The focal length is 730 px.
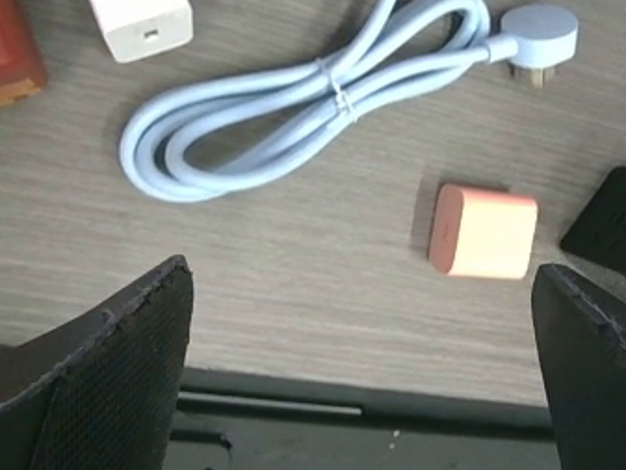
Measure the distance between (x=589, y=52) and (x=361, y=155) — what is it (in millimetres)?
137

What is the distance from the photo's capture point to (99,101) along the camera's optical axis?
30.9 cm

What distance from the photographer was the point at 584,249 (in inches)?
14.38

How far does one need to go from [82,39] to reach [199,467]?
0.648 feet

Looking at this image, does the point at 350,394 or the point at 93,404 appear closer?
the point at 93,404

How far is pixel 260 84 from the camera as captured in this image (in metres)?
0.313

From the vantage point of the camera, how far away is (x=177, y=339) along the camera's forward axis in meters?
0.140

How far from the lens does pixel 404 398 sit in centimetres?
38.2

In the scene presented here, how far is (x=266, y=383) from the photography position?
0.358 m

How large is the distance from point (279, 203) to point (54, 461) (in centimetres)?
25.5

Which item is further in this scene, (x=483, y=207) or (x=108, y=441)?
(x=483, y=207)

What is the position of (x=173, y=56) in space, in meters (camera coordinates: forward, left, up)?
(0.312, 0.059, 0.076)

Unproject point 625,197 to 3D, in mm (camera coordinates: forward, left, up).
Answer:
(361, -161, 19)

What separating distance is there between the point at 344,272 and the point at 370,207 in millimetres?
34

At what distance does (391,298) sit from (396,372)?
40 mm

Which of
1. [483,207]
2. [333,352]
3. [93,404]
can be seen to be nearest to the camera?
[93,404]

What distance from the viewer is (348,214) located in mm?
349

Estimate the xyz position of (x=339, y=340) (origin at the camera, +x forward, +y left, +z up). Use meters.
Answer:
(0.362, -0.014, -0.051)

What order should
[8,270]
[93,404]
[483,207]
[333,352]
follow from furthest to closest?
[333,352]
[483,207]
[8,270]
[93,404]

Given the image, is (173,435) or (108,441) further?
(173,435)

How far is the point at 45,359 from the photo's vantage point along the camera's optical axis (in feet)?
0.318

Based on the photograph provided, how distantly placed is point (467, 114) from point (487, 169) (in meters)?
0.031

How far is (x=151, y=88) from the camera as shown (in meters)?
0.313
